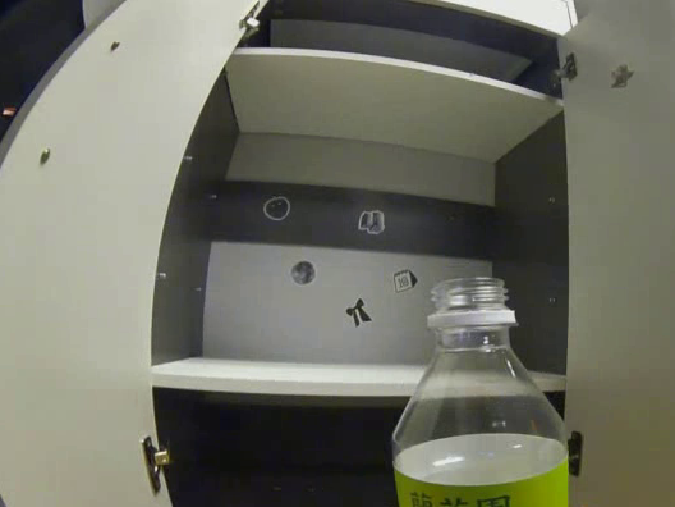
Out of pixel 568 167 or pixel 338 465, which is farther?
pixel 338 465

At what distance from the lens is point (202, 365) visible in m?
0.486

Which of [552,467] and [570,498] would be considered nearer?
[552,467]

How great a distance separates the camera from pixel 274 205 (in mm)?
707

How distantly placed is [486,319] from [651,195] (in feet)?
1.075

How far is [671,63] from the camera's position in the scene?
0.937ft

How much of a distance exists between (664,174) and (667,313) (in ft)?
0.514

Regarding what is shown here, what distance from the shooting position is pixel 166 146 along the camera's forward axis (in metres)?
0.395

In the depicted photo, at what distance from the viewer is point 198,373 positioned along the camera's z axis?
388 mm

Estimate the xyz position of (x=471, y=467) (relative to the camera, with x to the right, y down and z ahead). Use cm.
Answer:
(3.5, 6.9, 9.7)

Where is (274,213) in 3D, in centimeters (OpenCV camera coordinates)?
(-11.2, -8.0, 70.4)

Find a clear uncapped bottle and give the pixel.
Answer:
(480,496)

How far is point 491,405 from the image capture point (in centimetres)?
10.8

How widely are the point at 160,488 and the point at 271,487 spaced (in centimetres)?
22.1

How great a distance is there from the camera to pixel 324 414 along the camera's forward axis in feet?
1.979

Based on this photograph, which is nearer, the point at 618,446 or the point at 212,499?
the point at 618,446

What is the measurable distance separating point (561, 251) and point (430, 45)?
48.9cm

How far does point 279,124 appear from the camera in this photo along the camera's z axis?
710 millimetres
